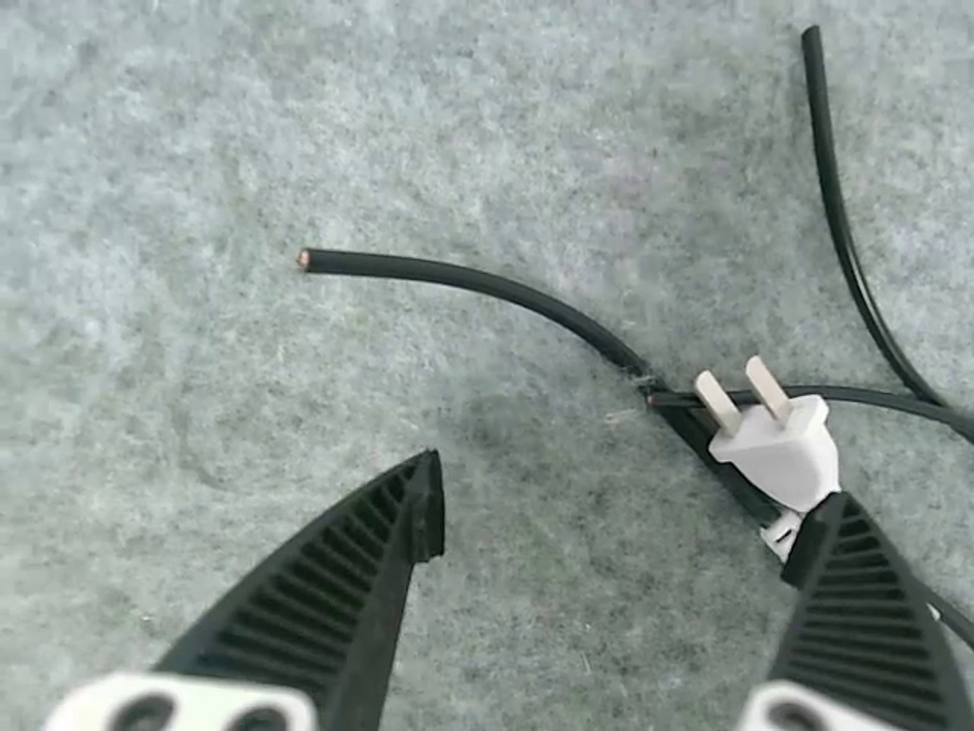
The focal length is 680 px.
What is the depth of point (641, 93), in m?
0.165
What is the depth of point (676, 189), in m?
0.165
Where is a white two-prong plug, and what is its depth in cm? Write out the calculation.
Position in the image: (779, 442)
Opposite edges: (738, 468), (827, 414)
Size in the image = sqrt((827 - 738)^2 + (468 - 414)^2) = 104 px
Physical size ≈ 2.2 cm
Distance = focal length * physical size / size in the image = 680 * 2.2 / 104 = 14.4 cm
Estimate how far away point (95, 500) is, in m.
0.139
